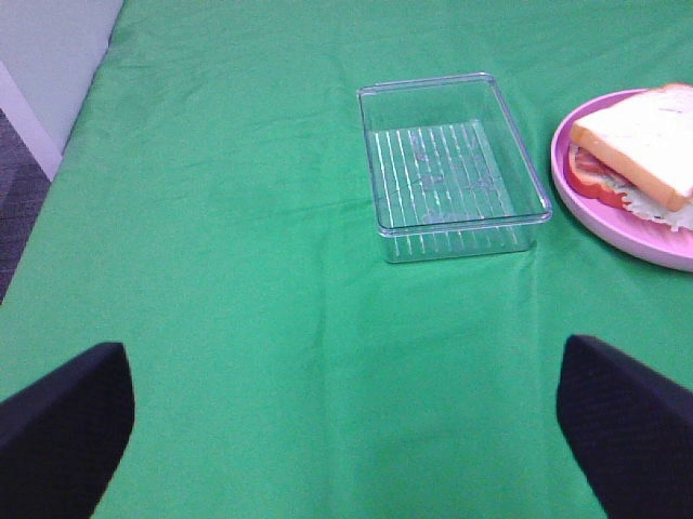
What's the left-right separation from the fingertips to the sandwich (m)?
Looks like 0.233 m right.
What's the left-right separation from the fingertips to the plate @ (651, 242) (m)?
Looks like 0.248 m right.
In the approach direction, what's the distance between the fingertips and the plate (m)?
Approximately 0.293 m.
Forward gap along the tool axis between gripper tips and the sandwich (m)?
Looks like 0.319 m.
